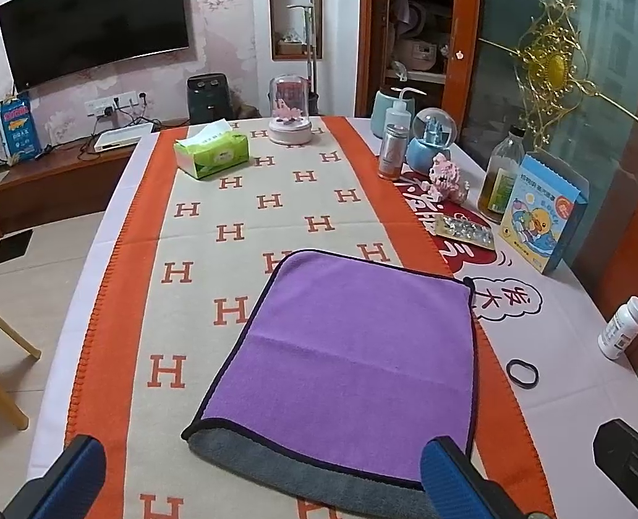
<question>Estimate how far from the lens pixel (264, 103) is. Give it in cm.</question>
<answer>Depth: 218.9 cm.</answer>
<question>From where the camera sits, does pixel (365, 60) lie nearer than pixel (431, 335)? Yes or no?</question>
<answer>no</answer>
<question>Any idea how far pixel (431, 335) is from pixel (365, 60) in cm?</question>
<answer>Approximately 154.7 cm.</answer>
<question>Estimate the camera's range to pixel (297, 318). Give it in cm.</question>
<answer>47.2 cm or so.</answer>
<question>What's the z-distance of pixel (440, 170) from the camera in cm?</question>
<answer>It's roughly 72.4 cm from the lens.</answer>
